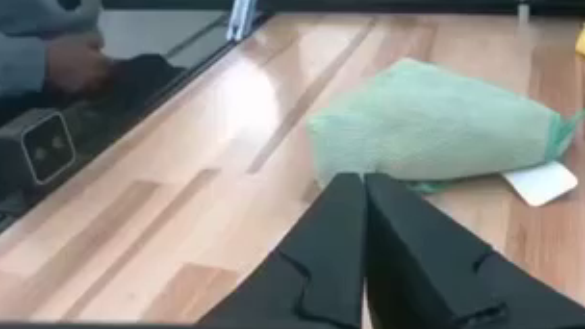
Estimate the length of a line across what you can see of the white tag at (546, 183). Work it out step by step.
Real span: about 4.0 cm
Endpoints: (516, 191), (574, 177)
Span in pixels = sqrt((574 - 516)^2 + (191 - 177)^2) = 60 px
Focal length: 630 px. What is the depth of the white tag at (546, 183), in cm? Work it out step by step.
Depth = focal length * real span / span in pixels = 630 * 4.0 / 60 = 42.0 cm
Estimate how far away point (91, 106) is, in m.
0.58
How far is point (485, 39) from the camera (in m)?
0.65
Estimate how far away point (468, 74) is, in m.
0.58
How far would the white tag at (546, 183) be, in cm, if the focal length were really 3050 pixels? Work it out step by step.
Depth = focal length * real span / span in pixels = 3050 * 4.0 / 60 = 203.3 cm
